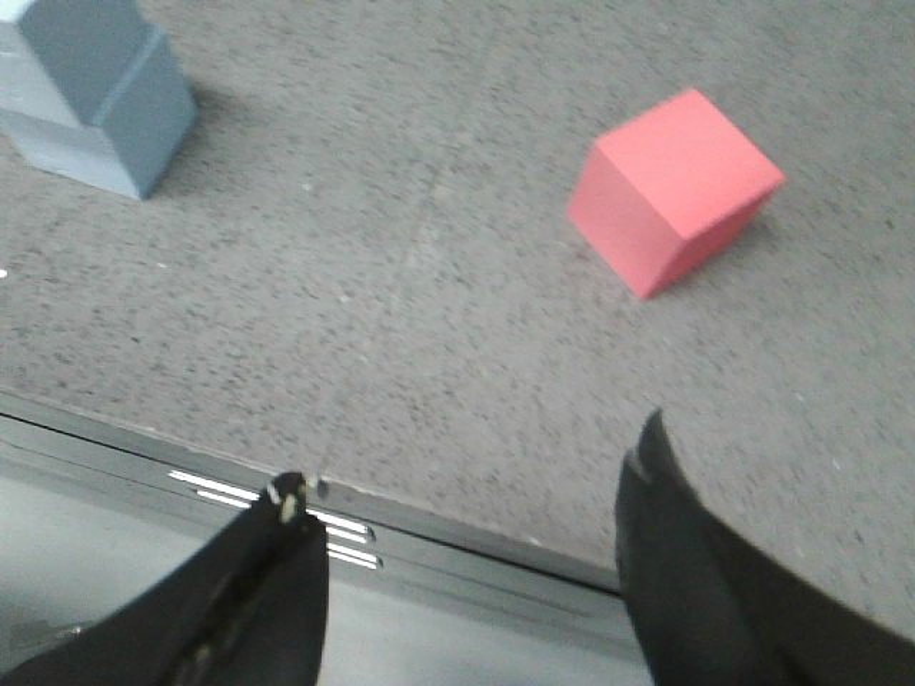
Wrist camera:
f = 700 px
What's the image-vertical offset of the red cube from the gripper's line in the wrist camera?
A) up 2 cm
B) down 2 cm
A

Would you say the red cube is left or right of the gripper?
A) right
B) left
A

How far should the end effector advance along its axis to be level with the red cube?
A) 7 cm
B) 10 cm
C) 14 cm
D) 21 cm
D

